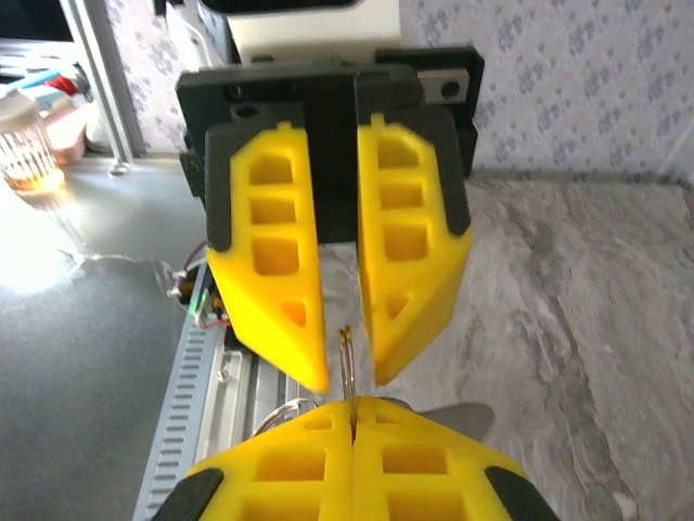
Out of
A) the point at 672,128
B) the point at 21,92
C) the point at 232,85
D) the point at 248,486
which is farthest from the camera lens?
the point at 672,128

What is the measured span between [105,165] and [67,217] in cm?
13.9

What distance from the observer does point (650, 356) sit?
49.4 centimetres

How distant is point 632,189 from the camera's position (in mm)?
765

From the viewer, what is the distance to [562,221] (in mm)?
676

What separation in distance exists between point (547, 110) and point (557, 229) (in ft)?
0.736

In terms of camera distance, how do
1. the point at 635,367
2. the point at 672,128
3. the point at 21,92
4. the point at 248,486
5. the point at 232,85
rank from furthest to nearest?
the point at 672,128
the point at 21,92
the point at 635,367
the point at 232,85
the point at 248,486

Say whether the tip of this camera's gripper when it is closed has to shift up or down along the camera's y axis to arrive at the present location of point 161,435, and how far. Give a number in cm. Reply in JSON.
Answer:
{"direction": "down", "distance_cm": 12.6}

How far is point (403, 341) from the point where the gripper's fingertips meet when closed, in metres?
0.021

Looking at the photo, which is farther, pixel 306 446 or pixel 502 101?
pixel 502 101

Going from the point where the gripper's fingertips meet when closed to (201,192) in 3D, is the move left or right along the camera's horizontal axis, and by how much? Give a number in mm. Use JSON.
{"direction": "left", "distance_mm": 52}

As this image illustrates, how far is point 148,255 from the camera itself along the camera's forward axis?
55.3 centimetres

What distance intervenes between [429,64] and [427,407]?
0.363 meters

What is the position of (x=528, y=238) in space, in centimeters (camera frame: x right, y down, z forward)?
(27.3, -3.4, 63.9)

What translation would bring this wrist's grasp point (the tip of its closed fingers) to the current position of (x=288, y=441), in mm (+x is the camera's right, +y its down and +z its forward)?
(-11, -4, -20)

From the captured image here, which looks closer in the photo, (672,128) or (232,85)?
(232,85)

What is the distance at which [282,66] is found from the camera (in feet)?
0.429

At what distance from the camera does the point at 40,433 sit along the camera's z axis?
0.381m

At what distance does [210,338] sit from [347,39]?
39.9 cm

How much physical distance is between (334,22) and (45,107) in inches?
33.28

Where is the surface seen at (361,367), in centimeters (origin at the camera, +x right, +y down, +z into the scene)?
(1.4, 11.4, 45.6)

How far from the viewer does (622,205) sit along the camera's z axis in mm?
723

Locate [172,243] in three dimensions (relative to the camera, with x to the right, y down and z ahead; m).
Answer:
(-0.238, -0.024, 0.572)

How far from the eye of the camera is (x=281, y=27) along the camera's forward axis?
13.3cm

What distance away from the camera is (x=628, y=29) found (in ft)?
2.122

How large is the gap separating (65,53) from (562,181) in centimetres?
110.5

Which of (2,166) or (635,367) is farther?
(2,166)
